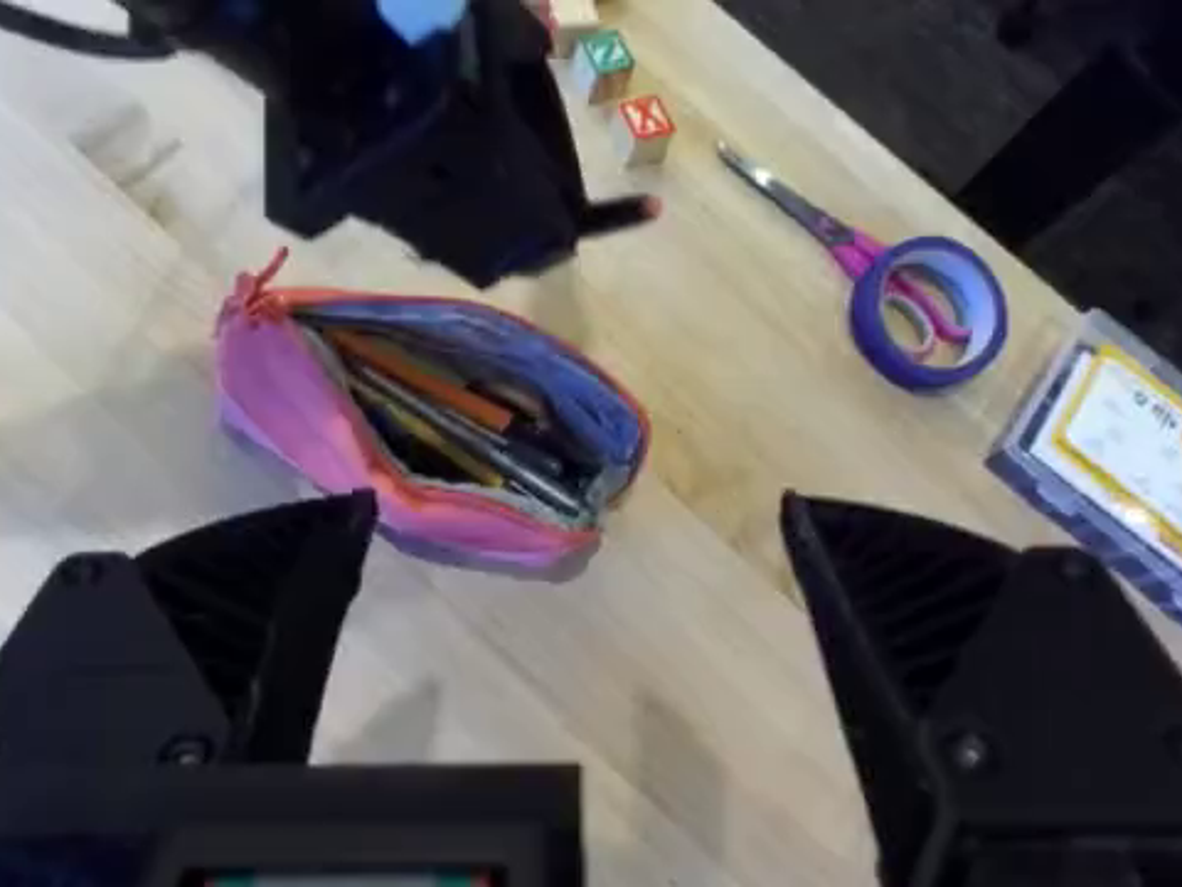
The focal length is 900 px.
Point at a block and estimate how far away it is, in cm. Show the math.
Location: (604, 62)
Edges: (572, 66), (634, 66)
Size in the image = 634 - 572 = 62 px
Physical size: about 4.0 cm
Depth = focal length * physical size / size in the image = 900 * 4.0 / 62 = 58.1 cm
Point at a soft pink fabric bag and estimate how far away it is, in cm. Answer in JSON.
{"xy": [289, 405], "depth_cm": 44.2}
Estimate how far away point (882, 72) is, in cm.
190.0
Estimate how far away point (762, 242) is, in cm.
59.7
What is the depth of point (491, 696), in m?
0.464
